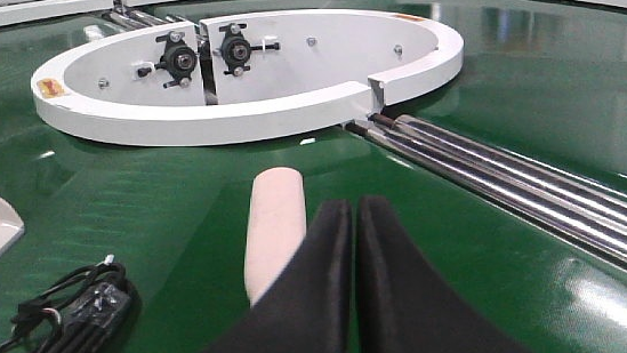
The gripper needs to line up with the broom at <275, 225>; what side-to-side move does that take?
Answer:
Left 4.5 centimeters.
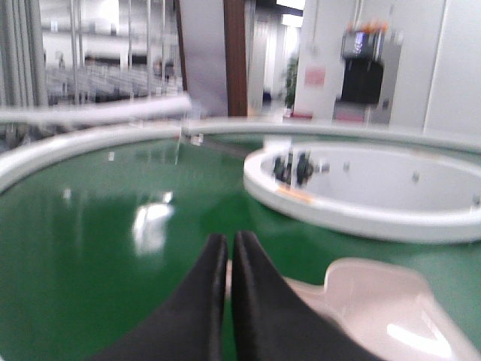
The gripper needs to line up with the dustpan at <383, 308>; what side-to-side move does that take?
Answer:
Right 18.1 centimeters.
